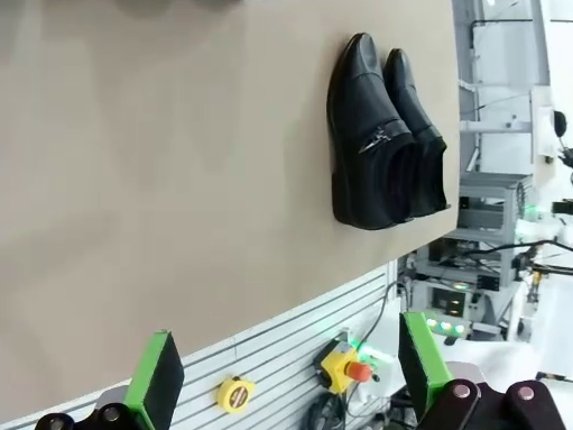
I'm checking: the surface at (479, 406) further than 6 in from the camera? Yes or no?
No.
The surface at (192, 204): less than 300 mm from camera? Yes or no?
No.
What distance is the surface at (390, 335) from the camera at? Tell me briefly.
The distance between the lens and the surface at (390, 335) is 89.7 cm.
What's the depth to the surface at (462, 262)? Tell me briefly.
Along the camera's viewing axis, the surface at (462, 262) is 275.1 cm out.
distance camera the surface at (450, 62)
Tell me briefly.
Relative to the camera, the surface at (450, 62) sits at a depth of 84.8 cm.
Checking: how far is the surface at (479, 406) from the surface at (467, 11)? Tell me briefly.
Straight-line distance, the surface at (479, 406) to the surface at (467, 11): 457.4 cm.
